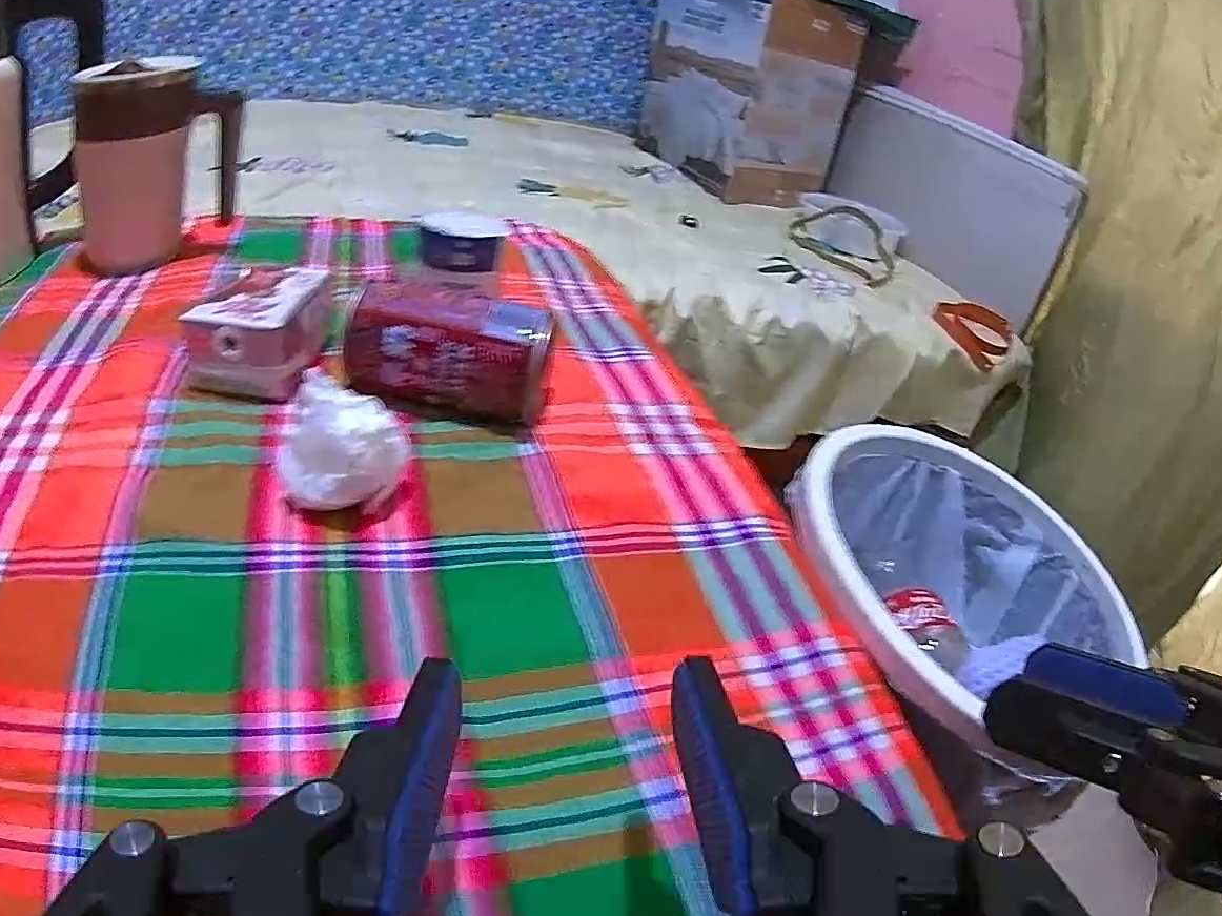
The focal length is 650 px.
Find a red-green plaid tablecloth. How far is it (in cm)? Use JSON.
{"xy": [47, 625], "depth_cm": 15.1}
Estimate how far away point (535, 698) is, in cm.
18.2
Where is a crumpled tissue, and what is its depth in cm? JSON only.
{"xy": [344, 456], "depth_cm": 20.1}
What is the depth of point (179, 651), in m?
0.162
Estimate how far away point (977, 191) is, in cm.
96.4
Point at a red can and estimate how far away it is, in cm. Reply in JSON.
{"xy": [447, 351], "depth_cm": 25.0}
